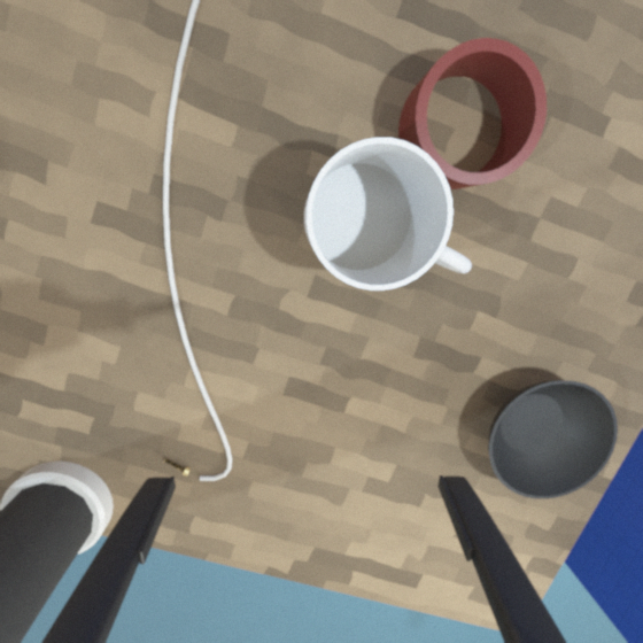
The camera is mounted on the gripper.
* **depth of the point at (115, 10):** 28.7 centimetres
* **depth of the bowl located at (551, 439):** 38.9 centimetres
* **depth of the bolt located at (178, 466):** 37.2 centimetres
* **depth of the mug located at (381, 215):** 32.9 centimetres
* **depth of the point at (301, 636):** 129.4 centimetres
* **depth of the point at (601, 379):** 38.1 centimetres
